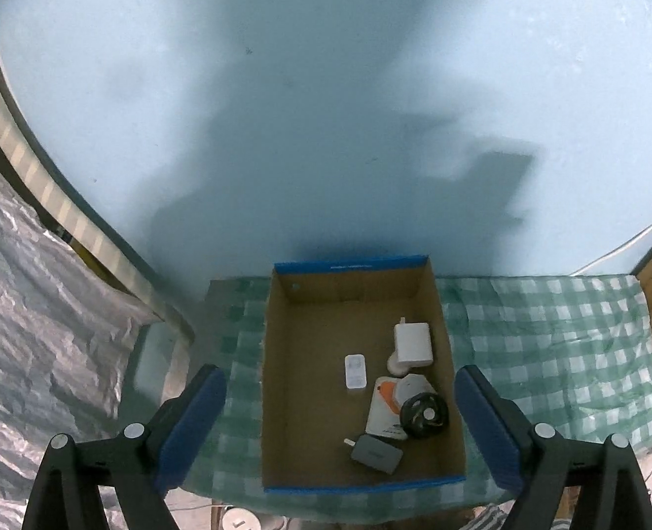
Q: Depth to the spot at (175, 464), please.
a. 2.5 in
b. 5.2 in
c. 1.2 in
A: a.
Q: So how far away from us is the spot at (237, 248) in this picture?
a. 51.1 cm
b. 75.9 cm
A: a.
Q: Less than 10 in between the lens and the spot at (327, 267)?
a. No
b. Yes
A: a.
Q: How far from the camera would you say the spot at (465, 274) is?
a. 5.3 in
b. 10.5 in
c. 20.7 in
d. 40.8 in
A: c.
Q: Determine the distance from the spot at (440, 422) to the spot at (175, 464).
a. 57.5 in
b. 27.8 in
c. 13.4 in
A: c.
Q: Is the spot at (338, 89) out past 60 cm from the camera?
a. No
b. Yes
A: a.
